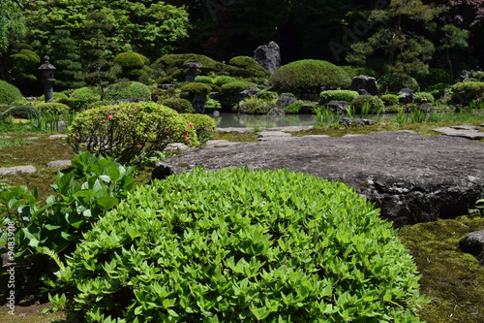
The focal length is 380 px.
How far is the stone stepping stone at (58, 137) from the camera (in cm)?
740.6
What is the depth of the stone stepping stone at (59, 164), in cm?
529.1
